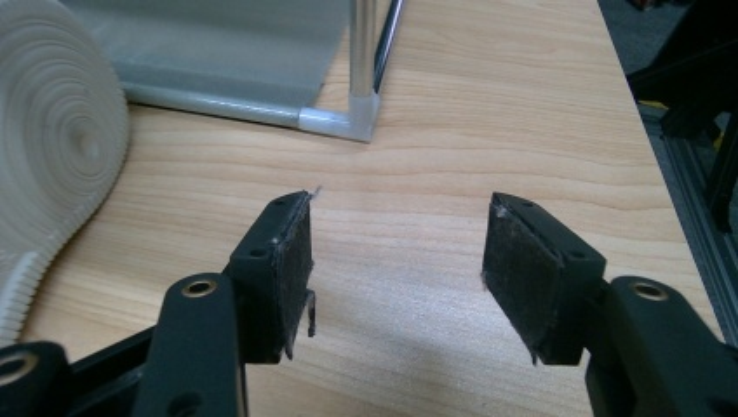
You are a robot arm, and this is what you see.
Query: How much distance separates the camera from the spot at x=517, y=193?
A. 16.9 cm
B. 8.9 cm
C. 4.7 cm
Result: A
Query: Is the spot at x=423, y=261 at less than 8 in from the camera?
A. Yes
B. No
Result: A
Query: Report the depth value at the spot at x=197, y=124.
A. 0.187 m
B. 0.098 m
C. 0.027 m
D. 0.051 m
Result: A
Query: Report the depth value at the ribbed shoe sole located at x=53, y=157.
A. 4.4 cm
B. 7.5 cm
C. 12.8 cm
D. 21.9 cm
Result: C
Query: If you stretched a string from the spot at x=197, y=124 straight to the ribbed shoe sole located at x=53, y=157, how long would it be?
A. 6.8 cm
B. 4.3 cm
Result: A
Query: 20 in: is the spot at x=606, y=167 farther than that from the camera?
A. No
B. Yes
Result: A
